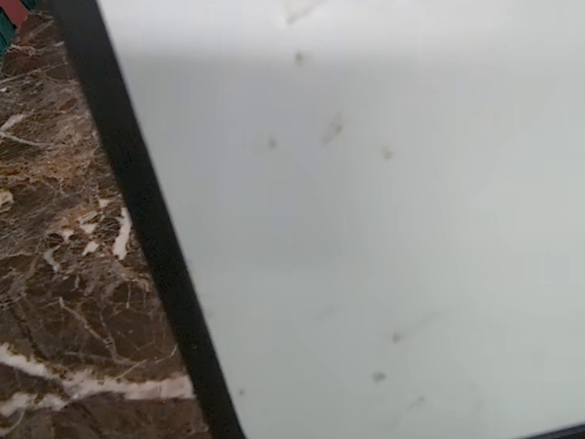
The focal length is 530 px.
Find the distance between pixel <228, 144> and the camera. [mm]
70
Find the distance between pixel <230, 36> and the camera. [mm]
64
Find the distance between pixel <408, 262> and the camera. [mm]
82
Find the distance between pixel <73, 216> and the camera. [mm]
232
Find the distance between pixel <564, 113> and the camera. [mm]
75
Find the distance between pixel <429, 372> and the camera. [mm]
93
